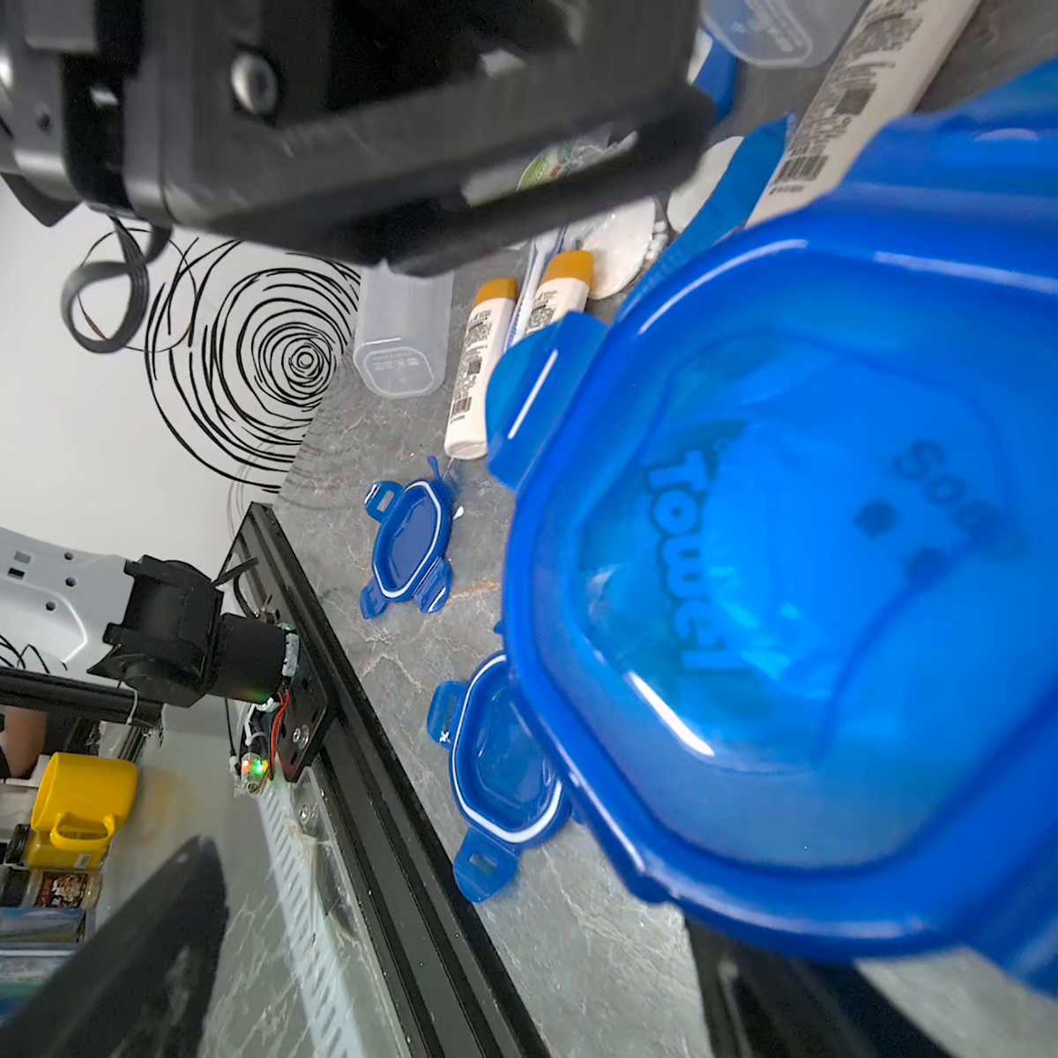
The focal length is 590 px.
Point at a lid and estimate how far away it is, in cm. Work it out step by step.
Pixel: (504, 780)
Endpoints: (444, 684), (518, 853)
Span in the image = √((518 - 444)² + (853 - 684)²) = 184 px
Actual span ≈ 9.3 cm
Depth = focal length × actual span / span in the image = 590 × 9.3 / 184 = 29.8 cm
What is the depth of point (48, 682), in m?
0.720
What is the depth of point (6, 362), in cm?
61.7
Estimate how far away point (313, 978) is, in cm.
34.8
